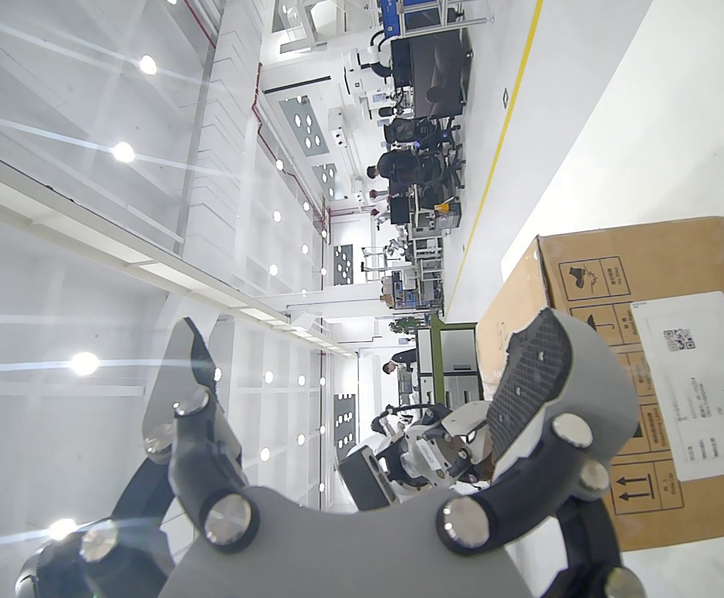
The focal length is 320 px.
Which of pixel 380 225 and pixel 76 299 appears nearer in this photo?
pixel 76 299

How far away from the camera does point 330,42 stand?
505.5cm

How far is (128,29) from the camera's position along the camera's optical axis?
11.401ft

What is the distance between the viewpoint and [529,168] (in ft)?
7.264

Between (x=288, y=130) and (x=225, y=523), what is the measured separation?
7.371 metres

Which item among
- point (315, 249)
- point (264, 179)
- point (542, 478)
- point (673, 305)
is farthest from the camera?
point (315, 249)

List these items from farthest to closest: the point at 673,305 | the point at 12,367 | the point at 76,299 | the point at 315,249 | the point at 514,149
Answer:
1. the point at 315,249
2. the point at 76,299
3. the point at 12,367
4. the point at 514,149
5. the point at 673,305

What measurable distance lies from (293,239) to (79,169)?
3542 millimetres

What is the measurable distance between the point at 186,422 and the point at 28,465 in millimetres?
4726

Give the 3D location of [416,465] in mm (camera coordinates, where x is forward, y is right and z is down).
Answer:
(352, 59, 189)

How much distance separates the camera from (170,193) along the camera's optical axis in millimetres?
4250

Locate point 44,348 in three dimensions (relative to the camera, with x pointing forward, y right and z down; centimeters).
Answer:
(318.3, -343.3, 53.6)

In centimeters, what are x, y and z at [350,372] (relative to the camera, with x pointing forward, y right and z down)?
(670.4, -30.7, 157.8)

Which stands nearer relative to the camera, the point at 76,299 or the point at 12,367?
the point at 12,367

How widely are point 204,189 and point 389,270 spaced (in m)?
3.492

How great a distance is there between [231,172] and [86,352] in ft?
10.419

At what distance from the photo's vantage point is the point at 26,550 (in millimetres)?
2575

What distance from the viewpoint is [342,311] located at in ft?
21.236

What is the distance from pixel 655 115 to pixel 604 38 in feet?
4.800

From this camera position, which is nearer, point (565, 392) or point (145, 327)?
point (565, 392)

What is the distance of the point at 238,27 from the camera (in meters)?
4.680

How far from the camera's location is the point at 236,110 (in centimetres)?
489.4

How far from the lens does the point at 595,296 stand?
245 millimetres
